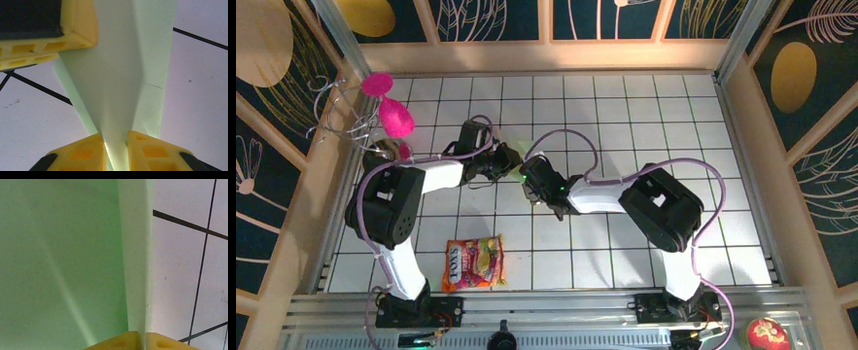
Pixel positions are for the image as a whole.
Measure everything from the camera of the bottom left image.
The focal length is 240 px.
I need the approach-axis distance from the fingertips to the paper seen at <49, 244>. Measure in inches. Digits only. 0.9
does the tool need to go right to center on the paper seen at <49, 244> No.
